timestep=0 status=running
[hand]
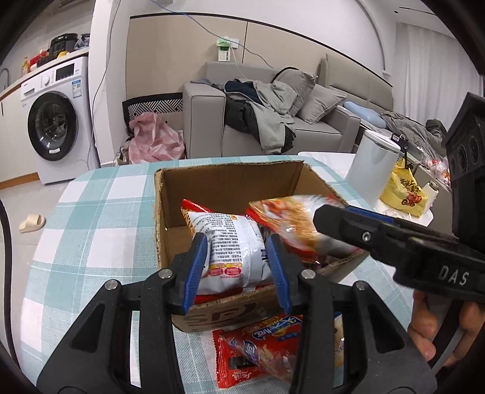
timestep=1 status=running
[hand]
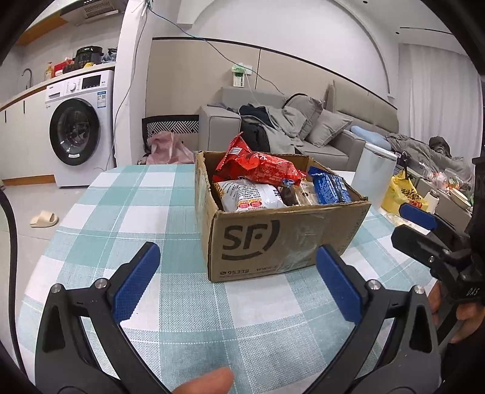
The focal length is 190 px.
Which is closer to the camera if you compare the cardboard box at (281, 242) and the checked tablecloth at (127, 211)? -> cardboard box
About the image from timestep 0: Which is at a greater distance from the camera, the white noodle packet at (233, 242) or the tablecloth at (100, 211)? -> tablecloth
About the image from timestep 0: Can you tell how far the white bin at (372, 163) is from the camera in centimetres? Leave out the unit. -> 55.9
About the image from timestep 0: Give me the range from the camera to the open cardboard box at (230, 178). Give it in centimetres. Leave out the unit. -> 29.2
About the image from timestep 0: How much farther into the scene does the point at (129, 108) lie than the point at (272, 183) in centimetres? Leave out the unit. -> 133.6
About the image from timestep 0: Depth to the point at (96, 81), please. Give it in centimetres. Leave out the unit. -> 93.0
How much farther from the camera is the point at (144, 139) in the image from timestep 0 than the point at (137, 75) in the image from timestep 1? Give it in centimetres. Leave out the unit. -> 40.0
